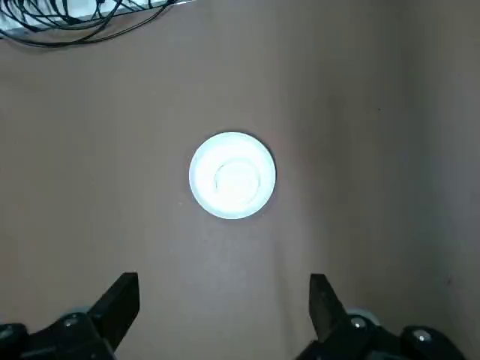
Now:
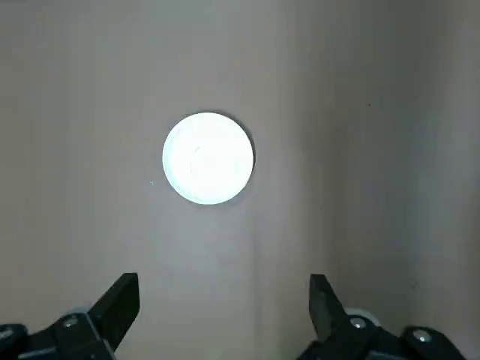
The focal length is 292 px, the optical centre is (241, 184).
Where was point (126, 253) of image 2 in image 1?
[157, 271]
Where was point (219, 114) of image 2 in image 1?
[240, 132]
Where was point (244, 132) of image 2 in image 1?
[265, 148]
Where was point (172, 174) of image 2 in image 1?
[198, 191]
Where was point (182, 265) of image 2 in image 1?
[211, 280]
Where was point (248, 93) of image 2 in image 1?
[266, 112]
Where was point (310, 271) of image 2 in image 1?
[337, 279]
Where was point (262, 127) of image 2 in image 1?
[281, 143]
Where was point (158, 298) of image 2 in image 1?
[189, 314]
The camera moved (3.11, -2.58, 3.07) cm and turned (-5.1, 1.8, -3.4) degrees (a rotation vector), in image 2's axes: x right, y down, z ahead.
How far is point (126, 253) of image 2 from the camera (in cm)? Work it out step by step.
Same point in image 1: (157, 271)
Lens distortion: small
With the camera's turn undone = (157, 271) rotated by (5.1, -1.8, 3.4) degrees = (145, 239)
Shift in x = 145 − 126 = 19 px
Pixels from centre = 145 − 241 = -96 px
Depth = (focal length × move right − pixels from centre × move ahead) ÷ shift = (292 × 3.11 − (-96) × 3.07) ÷ 19 = (908.12 − (-294.72)) ÷ 19 = 1202.84 ÷ 19 = 63.3 cm
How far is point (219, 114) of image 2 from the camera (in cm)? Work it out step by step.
Same point in image 1: (240, 132)
Lens distortion: small
With the camera's turn undone = (240, 132) rotated by (5.1, -1.8, 3.4) degrees = (235, 104)
Shift in x = 235 − 219 = 16 px
Pixels from centre = 235 − 241 = -6 px
Depth = (focal length × move right − pixels from centre × move ahead) ÷ shift = (292 × 3.11 − (-6) × 3.07) ÷ 16 = (908.12 − (-18.42)) ÷ 16 = 926.54 ÷ 16 = 57.9 cm
